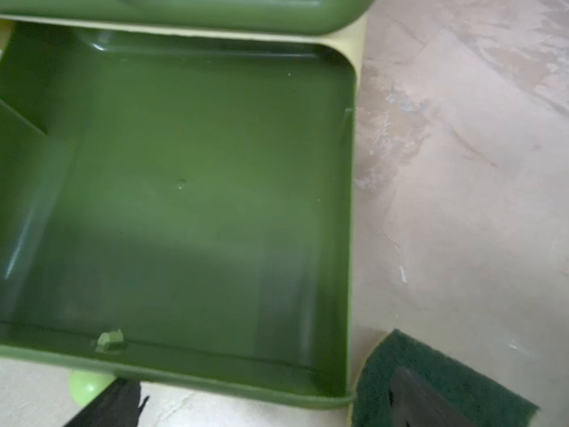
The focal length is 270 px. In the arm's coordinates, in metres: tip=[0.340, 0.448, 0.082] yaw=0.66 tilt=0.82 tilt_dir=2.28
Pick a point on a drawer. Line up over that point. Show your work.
Drawer: pixel (178, 204)
Going straight down, the gripper lands at: (273, 374)
Offset right in the picture ≈ -0.056 m
Offset up in the picture ≈ 0.086 m
Picture right, in the arm's axes = (cos(yaw), sin(yaw)) = (cos(0.66), sin(0.66)) = (0.790, 0.613)
Picture up, in the arm's axes = (-sin(yaw), cos(yaw)) = (-0.613, 0.790)
Move = offset right · picture right + offset up · picture up = -0.056 · (0.790, 0.613) + 0.086 · (-0.613, 0.790) = (-0.097, 0.034) m
Target = tip + move = (0.340, 0.448) + (-0.097, 0.034) = (0.243, 0.482) m
Distance to move = √((-0.097)² + 0.034²) = 0.103 m
Lined up before moving (within 0.02 m)? 0.103 ≥ 0.02, so no
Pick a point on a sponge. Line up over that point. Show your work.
Sponge: pixel (469, 379)
Going straight down, the gripper lands at: (273, 374)
Offset right in the picture ≈ 0.090 m
Offset up in the picture ≈ 0.002 m
Picture right, in the arm's axes = (cos(yaw), sin(yaw)) = (cos(0.66), sin(0.66)) = (0.790, 0.613)
Picture up, in the arm's axes = (-sin(yaw), cos(yaw)) = (-0.613, 0.790)
Move = offset right · picture right + offset up · picture up = 0.090 · (0.790, 0.613) + 0.002 · (-0.613, 0.790) = (0.070, 0.057) m
Target = tip + move = (0.340, 0.448) + (0.070, 0.057) = (0.410, 0.505) m
Distance to move = √(0.070² + 0.057²) = 0.090 m
Lined up before moving (within 0.02 m)? 0.090 ≥ 0.02, so no
